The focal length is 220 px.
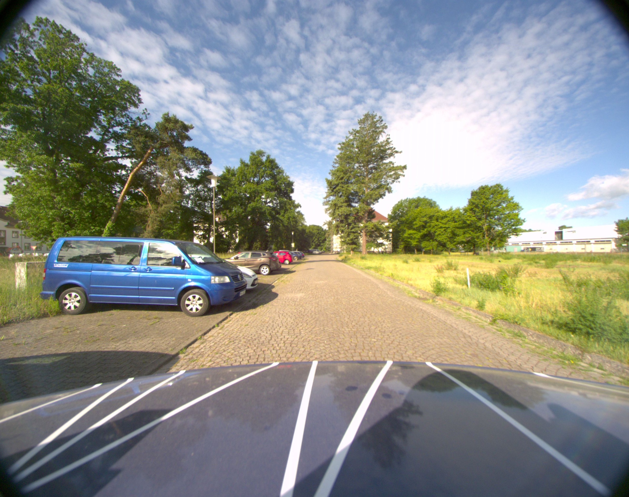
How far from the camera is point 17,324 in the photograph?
4.89 m

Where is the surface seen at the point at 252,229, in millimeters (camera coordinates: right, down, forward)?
(-14990, -5202, 52595)

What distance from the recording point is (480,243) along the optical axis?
3585 cm

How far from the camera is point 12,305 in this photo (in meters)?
5.43

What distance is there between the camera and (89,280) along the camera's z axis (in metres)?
5.31

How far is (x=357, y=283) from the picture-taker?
1100cm

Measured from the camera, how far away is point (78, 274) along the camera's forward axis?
534 cm

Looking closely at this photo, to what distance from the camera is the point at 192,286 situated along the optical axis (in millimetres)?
5285

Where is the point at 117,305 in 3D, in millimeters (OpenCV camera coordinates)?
(-4765, 1302, 5300)

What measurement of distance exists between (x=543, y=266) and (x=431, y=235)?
36.2 m

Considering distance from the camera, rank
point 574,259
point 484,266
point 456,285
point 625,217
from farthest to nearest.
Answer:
point 625,217, point 574,259, point 484,266, point 456,285

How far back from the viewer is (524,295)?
6393mm

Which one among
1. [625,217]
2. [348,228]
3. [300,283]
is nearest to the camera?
[300,283]

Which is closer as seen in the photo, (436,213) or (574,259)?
(574,259)

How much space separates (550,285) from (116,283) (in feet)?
48.6

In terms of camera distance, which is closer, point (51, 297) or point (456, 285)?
point (51, 297)

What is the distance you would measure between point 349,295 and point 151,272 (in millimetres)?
5970

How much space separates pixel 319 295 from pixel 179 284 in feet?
14.7

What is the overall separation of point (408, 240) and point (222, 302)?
56.9m

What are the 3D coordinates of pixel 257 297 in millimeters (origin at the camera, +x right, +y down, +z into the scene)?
(-2178, 1728, 8296)

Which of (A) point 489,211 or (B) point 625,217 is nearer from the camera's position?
(A) point 489,211

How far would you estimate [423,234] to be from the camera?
4888 centimetres

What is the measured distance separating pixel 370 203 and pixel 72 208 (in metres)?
44.7
